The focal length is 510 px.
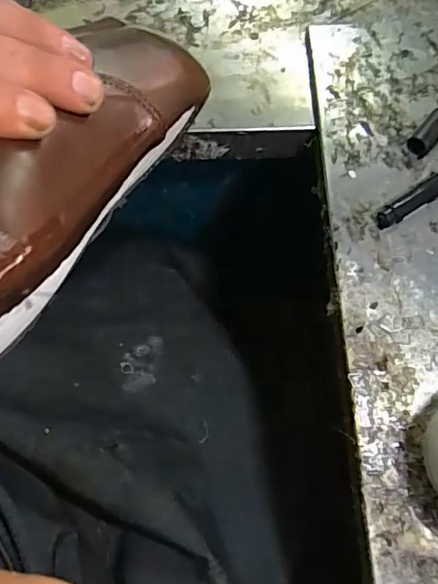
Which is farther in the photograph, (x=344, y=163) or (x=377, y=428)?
(x=344, y=163)

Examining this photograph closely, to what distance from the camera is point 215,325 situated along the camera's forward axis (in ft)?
1.909

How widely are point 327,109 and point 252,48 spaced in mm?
86

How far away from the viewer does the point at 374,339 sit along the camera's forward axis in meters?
0.374

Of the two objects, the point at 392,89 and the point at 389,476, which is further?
the point at 392,89

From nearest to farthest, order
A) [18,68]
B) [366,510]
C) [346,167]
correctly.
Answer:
[18,68] → [366,510] → [346,167]

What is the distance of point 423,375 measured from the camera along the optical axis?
1.206ft

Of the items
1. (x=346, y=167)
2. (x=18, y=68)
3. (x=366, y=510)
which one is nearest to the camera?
(x=18, y=68)

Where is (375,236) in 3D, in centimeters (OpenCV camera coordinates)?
(11.7, -4.1, 39.9)

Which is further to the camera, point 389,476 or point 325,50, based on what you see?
point 325,50

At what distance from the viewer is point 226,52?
44.8 centimetres

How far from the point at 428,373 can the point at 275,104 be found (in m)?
0.244

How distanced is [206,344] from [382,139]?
277 millimetres

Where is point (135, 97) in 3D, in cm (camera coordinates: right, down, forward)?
(-3.7, -8.4, 22.6)

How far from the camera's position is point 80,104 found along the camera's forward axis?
0.192 m

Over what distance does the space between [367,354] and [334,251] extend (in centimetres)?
8.0

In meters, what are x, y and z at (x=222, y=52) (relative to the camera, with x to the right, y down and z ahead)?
(0.002, -0.202, 0.448)

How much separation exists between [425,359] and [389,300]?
0.049 metres

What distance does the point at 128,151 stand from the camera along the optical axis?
0.724 feet

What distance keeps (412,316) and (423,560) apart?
16.3 cm

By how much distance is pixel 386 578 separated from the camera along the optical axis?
1.070 ft

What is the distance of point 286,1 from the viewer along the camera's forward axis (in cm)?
47.0

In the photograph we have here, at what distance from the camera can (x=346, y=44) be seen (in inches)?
17.76
